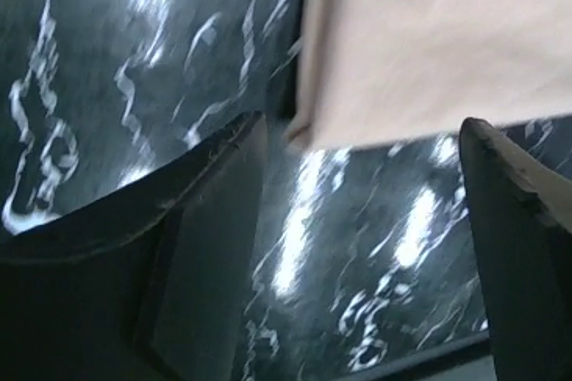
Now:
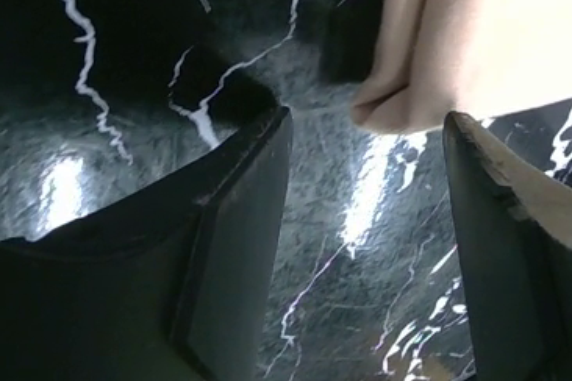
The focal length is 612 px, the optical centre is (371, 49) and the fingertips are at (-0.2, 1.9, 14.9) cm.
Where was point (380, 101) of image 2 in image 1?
[298, 133]
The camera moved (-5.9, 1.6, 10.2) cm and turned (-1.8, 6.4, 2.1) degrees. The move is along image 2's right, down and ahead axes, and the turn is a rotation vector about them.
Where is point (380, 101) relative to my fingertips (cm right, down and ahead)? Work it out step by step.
In image 1: (298, 133)
Lens distortion: small
Corrected for the turn = (298, 133) rotated by (1.8, -6.4, -2.1) degrees = (231, 119)
Parallax in x = 231 - 380 = -149 px
Pixels from centre = 231 - 371 = -140 px
Depth = (focal length · move right - pixels from centre · move ahead) / parallax = (612 · (-5.9) - (-140) · 10.2) / (-149) = (-3610.8 - (-1428)) / (-149) = -2182.8 / (-149) = 14.6 cm
Right of the camera = (x - centre x) · depth / focal length = (380 - 371) · 14.6 / 612 = 0.2 cm
Down from the camera = (y - centre y) · depth / focal length = (101 - 49) · 14.6 / 612 = 1.2 cm
Offset = (right, down, depth) - fingertips = (0.2, 1.2, 14.6) - (-0.2, 1.9, 14.9) = (0.4, -0.7, -0.3) cm
Between the fingers? yes
